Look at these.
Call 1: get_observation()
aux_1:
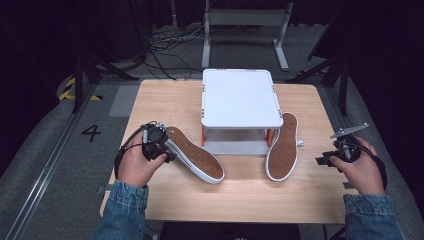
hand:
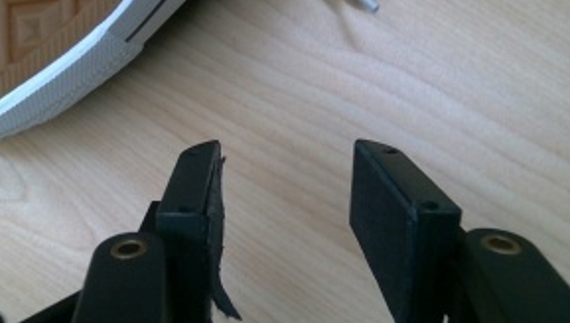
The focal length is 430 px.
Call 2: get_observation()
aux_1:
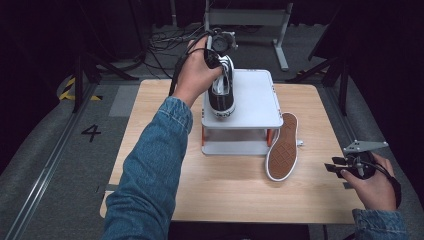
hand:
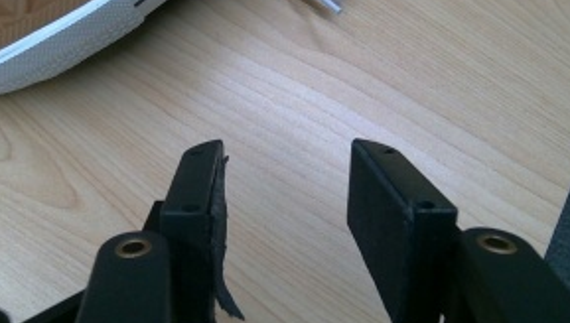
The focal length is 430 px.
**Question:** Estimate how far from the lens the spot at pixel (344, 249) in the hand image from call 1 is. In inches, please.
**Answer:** 6.7 inches.

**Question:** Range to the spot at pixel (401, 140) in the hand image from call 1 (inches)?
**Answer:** Approximately 6.9 inches.

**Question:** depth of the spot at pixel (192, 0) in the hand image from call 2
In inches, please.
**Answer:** Around 8.2 inches.

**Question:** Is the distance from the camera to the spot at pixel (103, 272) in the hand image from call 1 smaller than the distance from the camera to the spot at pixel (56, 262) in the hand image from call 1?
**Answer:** Yep.

